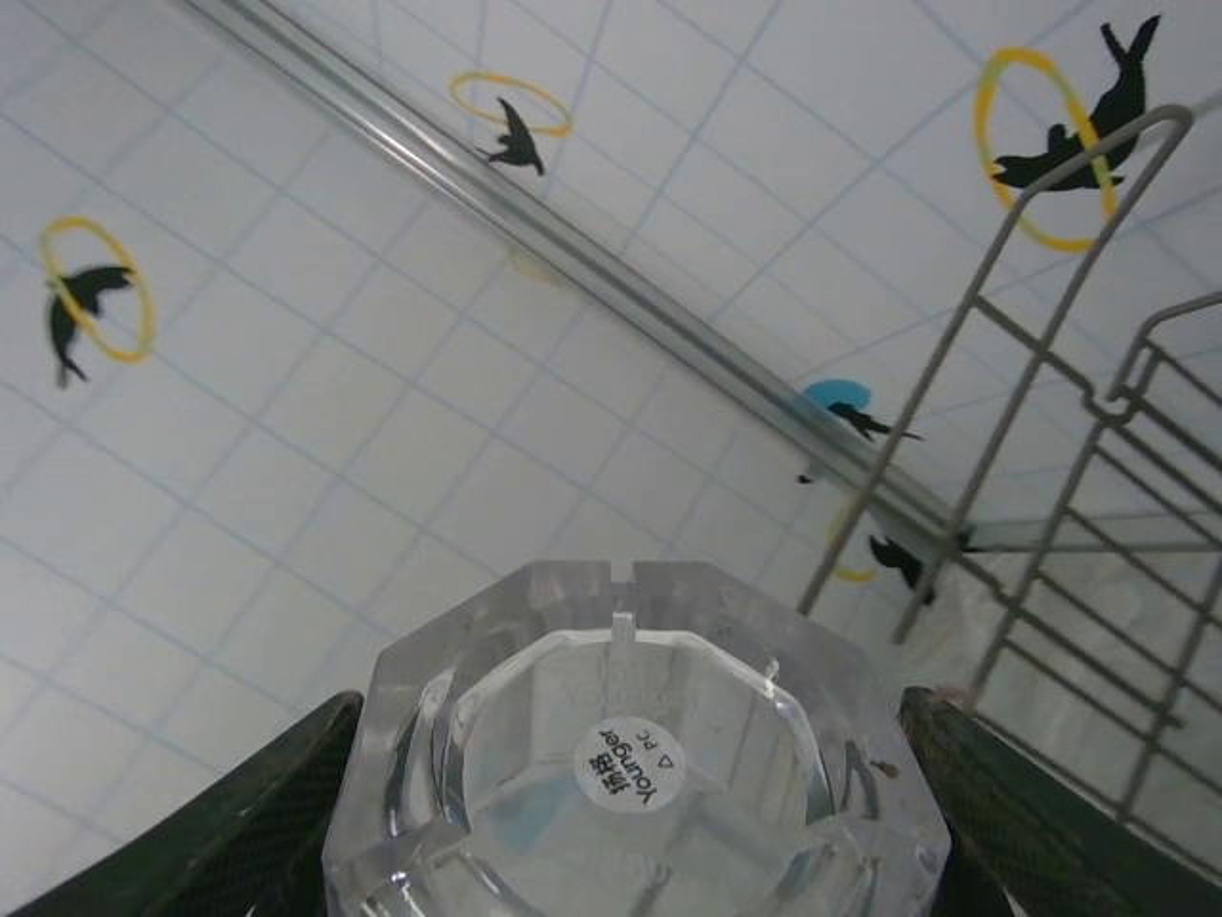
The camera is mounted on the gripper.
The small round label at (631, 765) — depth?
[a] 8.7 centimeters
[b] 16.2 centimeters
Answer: a
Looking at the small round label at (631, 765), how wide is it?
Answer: 1.3 centimeters
